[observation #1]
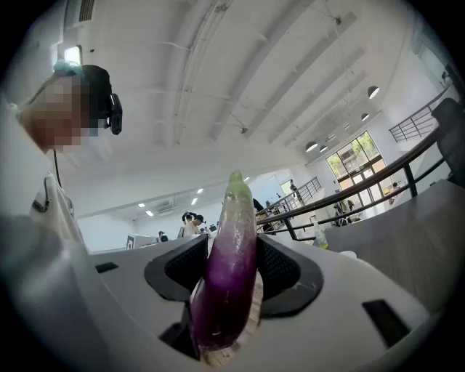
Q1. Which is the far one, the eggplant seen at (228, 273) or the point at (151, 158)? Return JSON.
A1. {"result": "point at (151, 158)"}

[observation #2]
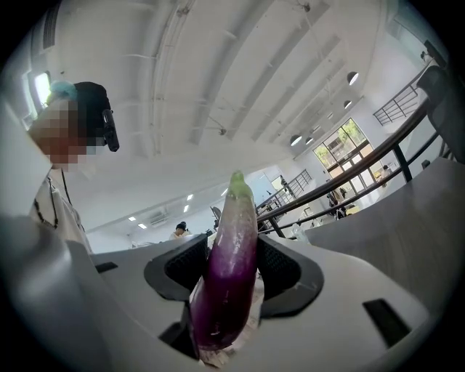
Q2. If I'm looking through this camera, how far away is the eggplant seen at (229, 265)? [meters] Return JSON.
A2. {"result_m": 0.07}

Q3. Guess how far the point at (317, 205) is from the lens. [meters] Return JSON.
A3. {"result_m": 5.43}

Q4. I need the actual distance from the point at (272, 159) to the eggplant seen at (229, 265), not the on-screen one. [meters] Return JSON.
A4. {"result_m": 5.28}

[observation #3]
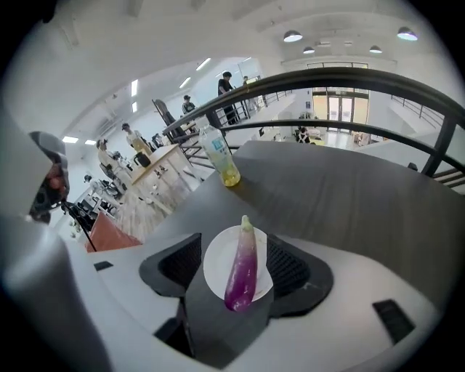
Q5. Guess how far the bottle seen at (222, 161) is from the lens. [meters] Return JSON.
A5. {"result_m": 0.30}

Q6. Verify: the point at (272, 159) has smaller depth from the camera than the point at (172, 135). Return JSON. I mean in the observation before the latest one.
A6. {"result": false}

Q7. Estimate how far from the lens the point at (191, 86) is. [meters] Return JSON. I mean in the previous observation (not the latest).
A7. {"result_m": 1.66}

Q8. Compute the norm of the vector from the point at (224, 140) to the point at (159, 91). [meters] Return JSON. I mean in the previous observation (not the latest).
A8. {"result_m": 2.63}

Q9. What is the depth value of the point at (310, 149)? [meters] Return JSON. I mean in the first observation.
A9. {"result_m": 3.37}

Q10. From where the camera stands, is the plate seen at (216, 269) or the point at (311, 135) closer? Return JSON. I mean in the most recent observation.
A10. {"result": "plate seen at (216, 269)"}

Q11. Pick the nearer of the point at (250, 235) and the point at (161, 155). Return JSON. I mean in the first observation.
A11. {"result": "point at (250, 235)"}

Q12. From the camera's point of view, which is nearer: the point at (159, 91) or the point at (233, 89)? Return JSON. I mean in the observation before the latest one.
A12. {"result": "point at (159, 91)"}

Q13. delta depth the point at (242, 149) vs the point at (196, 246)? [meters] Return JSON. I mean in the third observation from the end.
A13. {"result_m": 3.55}

